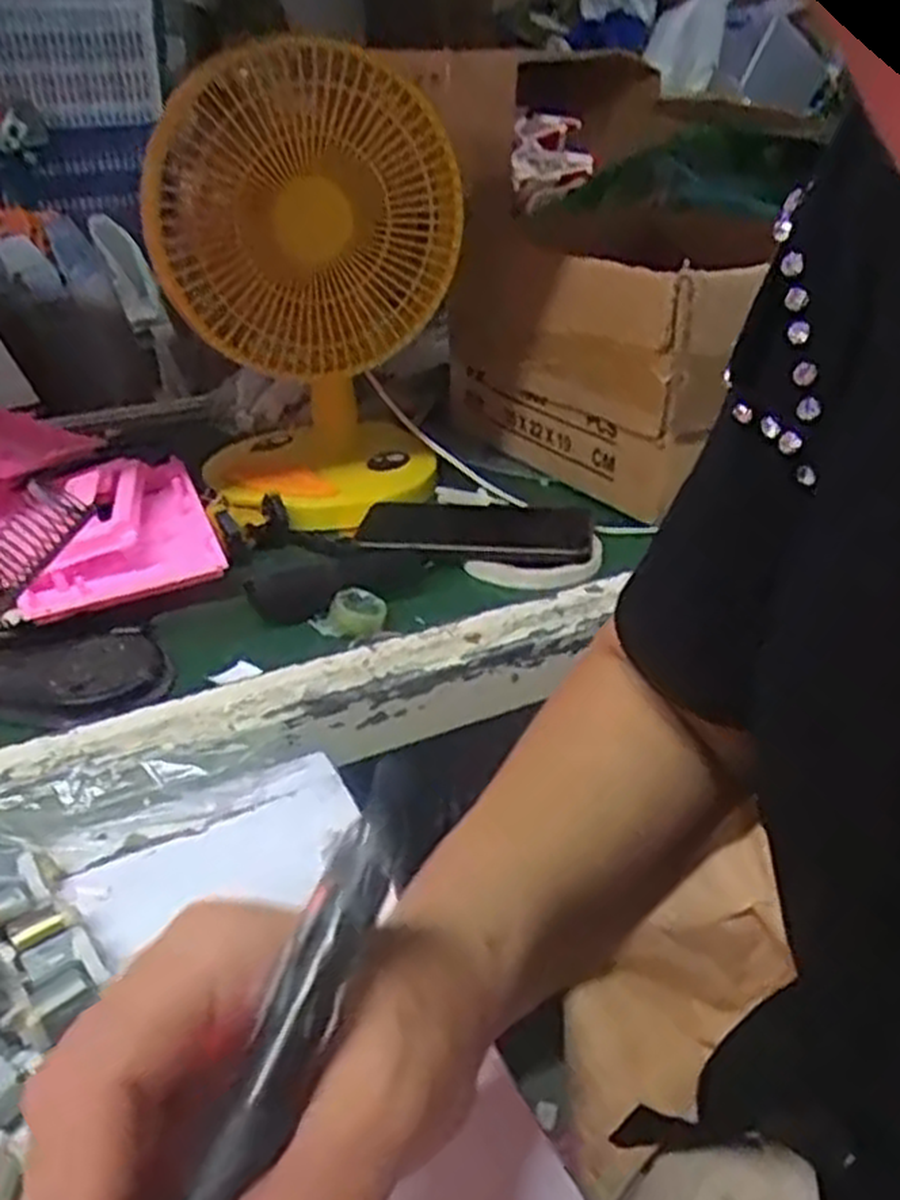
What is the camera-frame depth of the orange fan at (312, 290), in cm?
70.5
